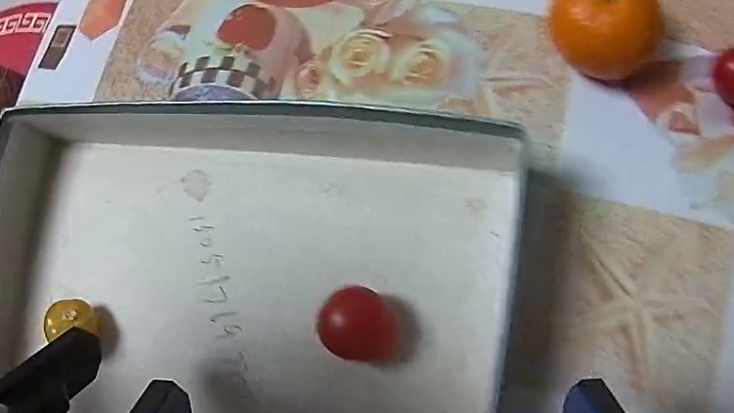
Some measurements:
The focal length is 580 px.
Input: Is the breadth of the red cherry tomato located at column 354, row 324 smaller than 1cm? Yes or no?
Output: No.
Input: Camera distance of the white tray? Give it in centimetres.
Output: 21.3cm.
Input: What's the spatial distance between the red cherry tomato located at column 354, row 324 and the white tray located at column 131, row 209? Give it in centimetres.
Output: 10.9cm.
